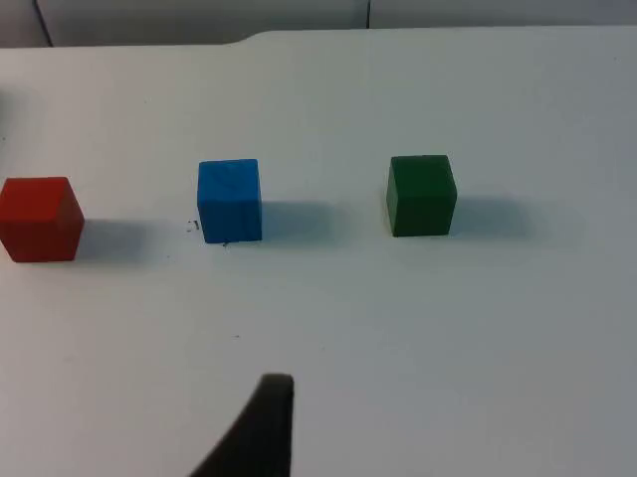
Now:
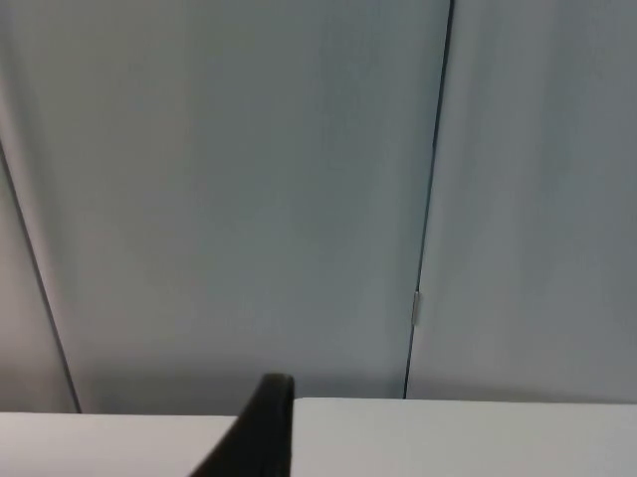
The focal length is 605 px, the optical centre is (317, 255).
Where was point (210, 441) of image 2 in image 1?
[183, 60]
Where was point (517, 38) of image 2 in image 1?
out of view
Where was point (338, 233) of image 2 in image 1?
out of view
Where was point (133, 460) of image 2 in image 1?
[113, 74]
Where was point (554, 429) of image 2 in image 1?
[503, 42]
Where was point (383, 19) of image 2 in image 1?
out of view
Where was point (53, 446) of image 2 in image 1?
[34, 67]
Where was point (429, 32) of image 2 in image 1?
out of view
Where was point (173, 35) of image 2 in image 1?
out of view
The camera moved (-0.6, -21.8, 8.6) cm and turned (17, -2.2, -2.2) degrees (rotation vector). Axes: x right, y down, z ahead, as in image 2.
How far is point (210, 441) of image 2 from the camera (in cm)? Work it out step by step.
In image 1: (183, 60)
Lens distortion: small
Corrected for the turn = (183, 60) rotated by (-17, 2.2, 2.2) degrees = (217, 242)
Parallax in y = 242 - 441 = -199 px
Pixels from centre = 242 - 255 = -13 px
Depth = (focal length * move down - pixels from centre * move ahead) / parallax = (605 * (-21.8) - (-13) * 8.6) / (-199) = (-13189 - (-111.8)) / (-199) = -13077.2 / (-199) = 65.7 cm
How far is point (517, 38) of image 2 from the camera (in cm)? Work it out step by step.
In image 1: out of view, so can't triangulate
Depth by eye: about 51.1 cm
